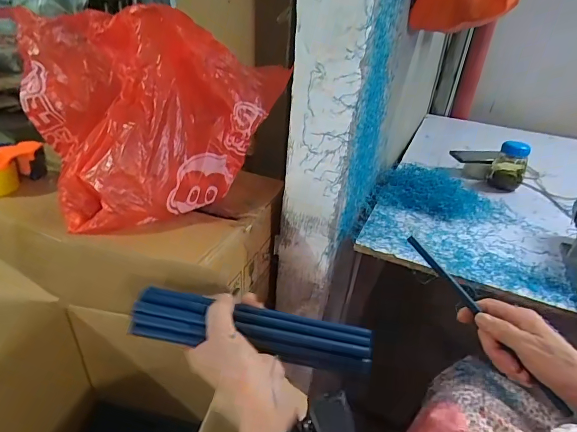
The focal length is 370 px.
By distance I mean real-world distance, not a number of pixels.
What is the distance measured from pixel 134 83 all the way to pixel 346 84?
1.040 ft

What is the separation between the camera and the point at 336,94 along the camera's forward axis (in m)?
0.572

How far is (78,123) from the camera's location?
614 mm

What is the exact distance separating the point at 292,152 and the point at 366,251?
22.9cm

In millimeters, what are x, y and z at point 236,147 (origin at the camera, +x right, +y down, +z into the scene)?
(-94, -123, 670)

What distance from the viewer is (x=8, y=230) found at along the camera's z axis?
0.579m

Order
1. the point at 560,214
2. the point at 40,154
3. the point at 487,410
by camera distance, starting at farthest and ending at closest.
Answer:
1. the point at 560,214
2. the point at 40,154
3. the point at 487,410

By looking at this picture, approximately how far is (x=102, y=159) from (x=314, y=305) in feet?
1.588

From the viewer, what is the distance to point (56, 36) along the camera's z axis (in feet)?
1.912

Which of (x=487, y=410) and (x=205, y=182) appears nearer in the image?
(x=487, y=410)

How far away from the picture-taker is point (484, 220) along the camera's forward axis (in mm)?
818

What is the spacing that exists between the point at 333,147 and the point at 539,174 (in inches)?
30.86

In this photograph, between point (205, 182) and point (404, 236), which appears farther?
point (404, 236)

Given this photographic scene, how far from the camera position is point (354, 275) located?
38.26 inches

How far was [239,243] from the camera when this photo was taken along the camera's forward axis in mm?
623

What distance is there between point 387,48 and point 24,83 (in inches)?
23.78

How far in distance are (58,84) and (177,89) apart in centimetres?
19.2

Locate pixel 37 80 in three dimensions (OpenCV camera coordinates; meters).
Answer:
(-0.395, -0.214, 0.581)

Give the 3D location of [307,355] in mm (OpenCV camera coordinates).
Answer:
(19, 138, 371)

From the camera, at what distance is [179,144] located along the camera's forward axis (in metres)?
0.593

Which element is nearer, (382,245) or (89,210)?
(89,210)

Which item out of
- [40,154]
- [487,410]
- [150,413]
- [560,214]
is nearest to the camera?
[487,410]

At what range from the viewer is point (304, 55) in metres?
0.558
